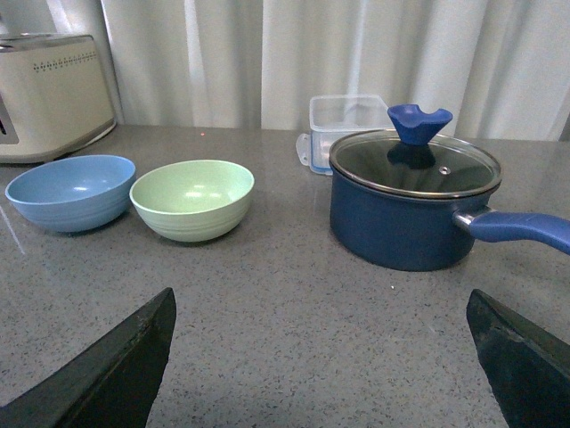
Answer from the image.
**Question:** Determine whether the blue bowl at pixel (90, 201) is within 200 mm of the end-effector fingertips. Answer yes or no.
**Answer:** No

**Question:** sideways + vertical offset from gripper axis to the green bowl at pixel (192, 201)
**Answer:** Left by 124 mm, then down by 133 mm

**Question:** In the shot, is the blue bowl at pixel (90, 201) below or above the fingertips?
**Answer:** Above

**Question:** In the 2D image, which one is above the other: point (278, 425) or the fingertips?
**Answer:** The fingertips

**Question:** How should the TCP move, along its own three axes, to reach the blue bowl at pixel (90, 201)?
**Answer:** Left by 212 mm, then down by 98 mm, then forward by 250 mm

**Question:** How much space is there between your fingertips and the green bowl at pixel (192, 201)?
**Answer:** 366 mm

